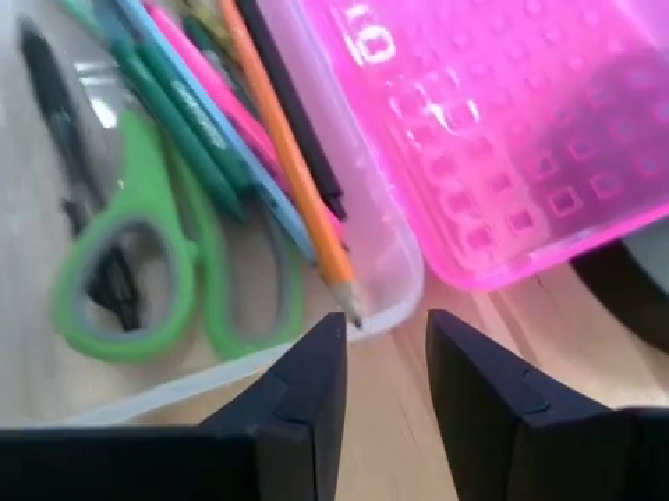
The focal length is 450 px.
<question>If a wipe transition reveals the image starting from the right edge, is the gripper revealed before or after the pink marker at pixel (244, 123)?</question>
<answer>before</answer>
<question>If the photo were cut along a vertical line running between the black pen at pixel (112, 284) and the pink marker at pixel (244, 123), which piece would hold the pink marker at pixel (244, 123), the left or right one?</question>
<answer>right</answer>
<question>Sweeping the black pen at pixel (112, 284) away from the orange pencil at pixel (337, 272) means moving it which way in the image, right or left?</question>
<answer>left</answer>
